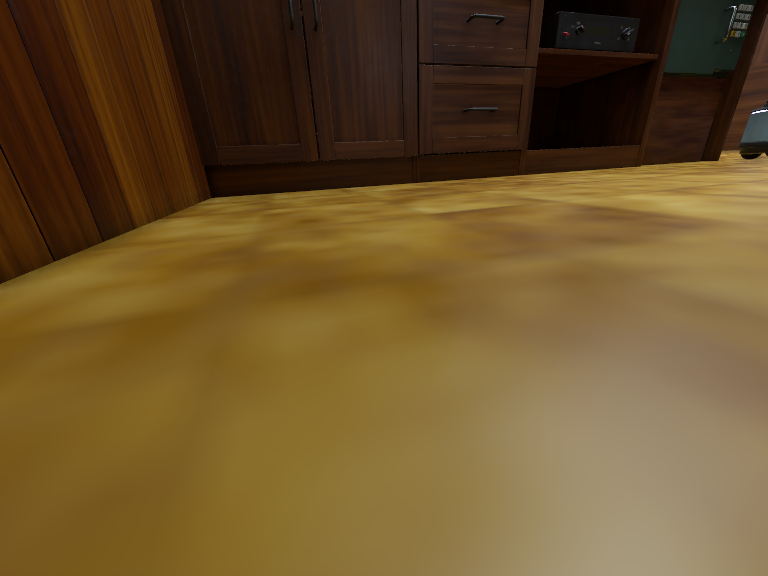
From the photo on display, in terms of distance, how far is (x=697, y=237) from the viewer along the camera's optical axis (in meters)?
0.28

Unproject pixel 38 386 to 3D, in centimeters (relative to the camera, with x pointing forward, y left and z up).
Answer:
(12.6, 14.2, -4.0)

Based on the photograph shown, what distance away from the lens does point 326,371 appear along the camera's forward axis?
0.411ft

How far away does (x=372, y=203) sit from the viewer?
658 mm

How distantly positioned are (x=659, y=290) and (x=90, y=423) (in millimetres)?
278

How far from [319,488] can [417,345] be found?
73 millimetres

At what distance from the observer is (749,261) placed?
218mm

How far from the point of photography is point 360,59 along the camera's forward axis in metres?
1.01

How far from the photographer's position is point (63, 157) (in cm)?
35.7

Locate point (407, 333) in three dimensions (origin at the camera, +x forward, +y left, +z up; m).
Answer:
(0.150, -0.011, -0.022)

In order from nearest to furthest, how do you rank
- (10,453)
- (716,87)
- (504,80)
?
1. (10,453)
2. (504,80)
3. (716,87)

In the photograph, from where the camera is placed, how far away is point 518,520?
0.231 ft

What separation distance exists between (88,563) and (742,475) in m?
0.16

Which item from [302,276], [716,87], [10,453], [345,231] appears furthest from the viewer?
[716,87]

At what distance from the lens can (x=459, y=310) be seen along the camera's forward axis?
170 mm

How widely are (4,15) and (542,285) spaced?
0.56m

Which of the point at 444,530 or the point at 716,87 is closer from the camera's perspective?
the point at 444,530

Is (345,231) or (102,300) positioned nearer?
(102,300)

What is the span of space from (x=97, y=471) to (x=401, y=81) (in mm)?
1257

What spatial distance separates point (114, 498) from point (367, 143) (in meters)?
1.17

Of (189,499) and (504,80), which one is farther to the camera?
(504,80)

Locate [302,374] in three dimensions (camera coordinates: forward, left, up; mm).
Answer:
(124, 33, -35)

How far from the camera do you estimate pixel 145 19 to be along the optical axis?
692mm
